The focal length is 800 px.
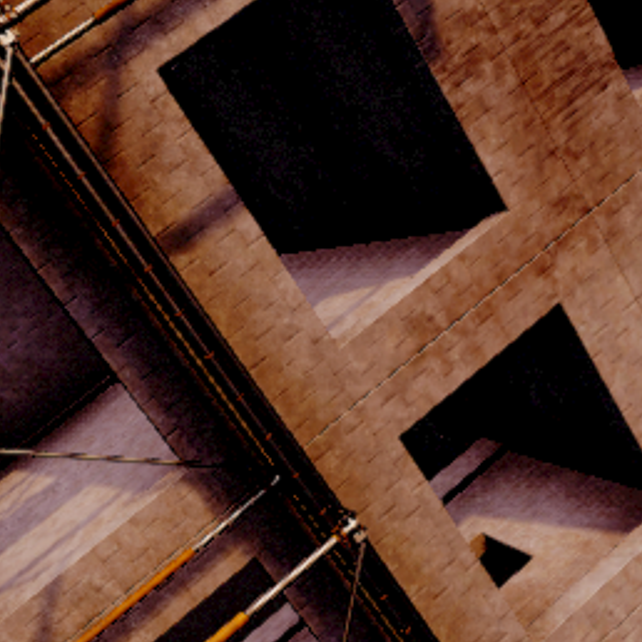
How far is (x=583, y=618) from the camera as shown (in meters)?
8.83

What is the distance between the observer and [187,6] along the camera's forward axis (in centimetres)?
688

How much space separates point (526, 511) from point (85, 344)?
8067mm

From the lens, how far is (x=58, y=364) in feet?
46.3

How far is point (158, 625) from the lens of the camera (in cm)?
690

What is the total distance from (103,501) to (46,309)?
614cm

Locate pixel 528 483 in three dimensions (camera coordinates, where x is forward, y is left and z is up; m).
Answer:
(11.98, -2.96, -2.44)

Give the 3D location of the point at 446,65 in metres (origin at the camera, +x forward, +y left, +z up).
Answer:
(7.89, -1.09, 2.31)

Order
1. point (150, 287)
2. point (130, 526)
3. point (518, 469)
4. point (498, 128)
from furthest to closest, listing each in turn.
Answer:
point (518, 469), point (498, 128), point (130, 526), point (150, 287)

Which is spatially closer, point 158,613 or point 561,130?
point 158,613

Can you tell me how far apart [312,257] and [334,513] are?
8.19 meters

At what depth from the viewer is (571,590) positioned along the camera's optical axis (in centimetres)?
906

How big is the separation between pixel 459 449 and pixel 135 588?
29.1ft

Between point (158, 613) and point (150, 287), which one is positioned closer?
point (150, 287)

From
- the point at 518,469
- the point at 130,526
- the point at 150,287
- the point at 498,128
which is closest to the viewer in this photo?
the point at 150,287

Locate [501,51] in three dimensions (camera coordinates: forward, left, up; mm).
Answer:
(8123, -1621, 2486)

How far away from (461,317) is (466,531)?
4.87m

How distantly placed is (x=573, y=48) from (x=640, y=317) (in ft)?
9.16

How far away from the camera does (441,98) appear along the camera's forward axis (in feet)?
26.1

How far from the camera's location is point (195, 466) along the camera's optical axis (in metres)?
6.82

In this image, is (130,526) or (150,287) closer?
(150,287)

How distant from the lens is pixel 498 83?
8.13 m

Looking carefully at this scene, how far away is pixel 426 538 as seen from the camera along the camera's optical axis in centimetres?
800
